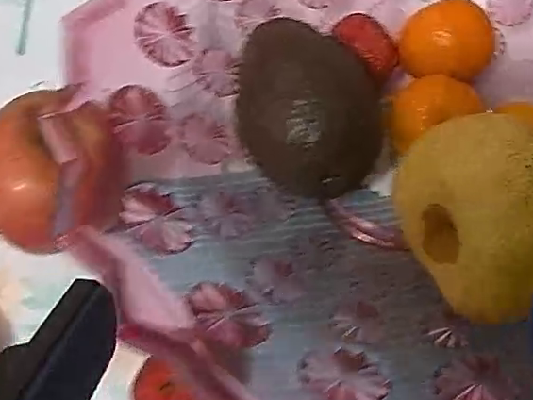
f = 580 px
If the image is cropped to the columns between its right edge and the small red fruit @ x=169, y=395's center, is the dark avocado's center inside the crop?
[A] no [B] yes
[B] yes
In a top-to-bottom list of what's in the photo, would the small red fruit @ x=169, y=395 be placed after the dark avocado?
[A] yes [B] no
[A] yes
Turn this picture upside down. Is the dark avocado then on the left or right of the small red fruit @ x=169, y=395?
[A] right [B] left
[B] left
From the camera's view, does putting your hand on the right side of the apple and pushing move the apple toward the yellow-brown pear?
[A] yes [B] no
[B] no
